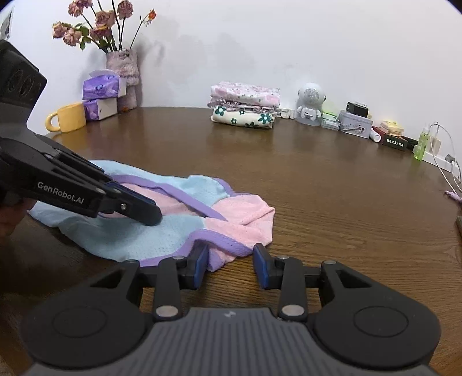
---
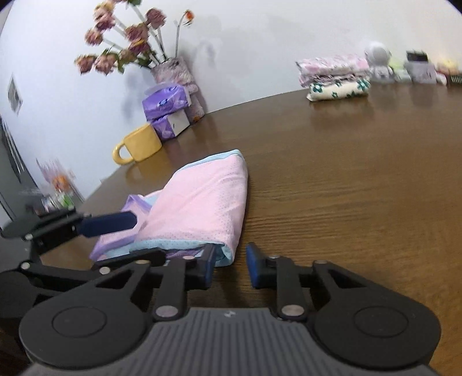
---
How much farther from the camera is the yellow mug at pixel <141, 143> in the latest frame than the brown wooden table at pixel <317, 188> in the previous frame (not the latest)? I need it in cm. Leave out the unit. 26.1
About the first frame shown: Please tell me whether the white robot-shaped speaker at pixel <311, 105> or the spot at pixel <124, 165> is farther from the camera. white robot-shaped speaker at pixel <311, 105>
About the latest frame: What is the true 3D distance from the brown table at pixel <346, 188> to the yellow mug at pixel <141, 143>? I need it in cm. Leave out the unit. 51.7
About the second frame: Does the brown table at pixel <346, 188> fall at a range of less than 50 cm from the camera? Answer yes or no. yes
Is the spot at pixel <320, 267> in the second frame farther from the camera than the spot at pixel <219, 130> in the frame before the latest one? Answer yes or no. no
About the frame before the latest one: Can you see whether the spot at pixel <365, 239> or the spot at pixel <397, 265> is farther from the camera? spot at pixel <365, 239>
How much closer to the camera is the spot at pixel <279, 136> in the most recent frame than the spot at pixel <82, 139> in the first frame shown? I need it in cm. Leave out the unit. 8.3
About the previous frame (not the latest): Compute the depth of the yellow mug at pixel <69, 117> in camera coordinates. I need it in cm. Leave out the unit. 49.2
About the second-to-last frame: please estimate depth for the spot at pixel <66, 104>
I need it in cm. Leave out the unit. 87.3
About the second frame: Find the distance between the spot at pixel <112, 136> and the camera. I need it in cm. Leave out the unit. 102.4
